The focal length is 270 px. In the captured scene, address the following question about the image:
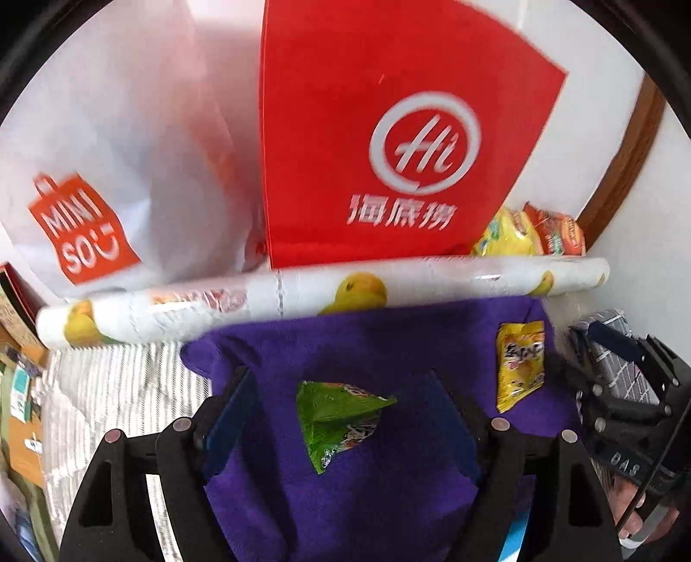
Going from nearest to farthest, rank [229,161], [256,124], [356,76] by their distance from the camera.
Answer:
1. [356,76]
2. [229,161]
3. [256,124]

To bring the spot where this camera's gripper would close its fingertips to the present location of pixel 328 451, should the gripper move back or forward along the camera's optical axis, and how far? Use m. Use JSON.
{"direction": "forward", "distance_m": 0.027}

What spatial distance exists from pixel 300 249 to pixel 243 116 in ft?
0.499

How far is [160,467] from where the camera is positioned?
49 millimetres

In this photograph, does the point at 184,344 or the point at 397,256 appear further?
the point at 397,256

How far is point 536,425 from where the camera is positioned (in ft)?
0.657

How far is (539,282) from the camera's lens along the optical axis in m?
0.253

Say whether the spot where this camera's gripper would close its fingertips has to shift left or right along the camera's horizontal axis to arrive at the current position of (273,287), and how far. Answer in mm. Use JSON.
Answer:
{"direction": "left", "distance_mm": 48}

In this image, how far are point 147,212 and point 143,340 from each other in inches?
4.41

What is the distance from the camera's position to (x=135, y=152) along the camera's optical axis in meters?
0.094

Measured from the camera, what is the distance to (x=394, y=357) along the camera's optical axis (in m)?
0.229

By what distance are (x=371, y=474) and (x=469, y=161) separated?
253 millimetres

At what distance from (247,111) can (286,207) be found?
12.6 centimetres

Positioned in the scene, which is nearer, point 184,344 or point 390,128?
point 390,128

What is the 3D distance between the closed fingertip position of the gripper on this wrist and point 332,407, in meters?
0.039

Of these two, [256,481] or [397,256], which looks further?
[397,256]

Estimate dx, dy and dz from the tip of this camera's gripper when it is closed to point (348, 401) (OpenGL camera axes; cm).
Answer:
(0.5, -2.6, -2.0)

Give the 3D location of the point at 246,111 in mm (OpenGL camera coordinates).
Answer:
(-93, 185, -200)

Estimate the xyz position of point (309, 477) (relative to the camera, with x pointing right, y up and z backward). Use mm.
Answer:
(-23, -130, -163)

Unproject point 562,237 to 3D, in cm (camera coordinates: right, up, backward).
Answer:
(41.5, 11.6, -35.7)

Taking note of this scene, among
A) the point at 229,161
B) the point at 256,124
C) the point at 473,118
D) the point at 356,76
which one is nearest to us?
the point at 356,76

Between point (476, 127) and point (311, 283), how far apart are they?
0.170 metres

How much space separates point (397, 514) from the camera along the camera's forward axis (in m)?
0.151

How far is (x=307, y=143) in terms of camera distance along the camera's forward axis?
14.6cm

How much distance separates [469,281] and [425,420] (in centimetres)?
13.1

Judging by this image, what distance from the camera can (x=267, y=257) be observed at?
273mm

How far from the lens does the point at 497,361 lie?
23.7 cm
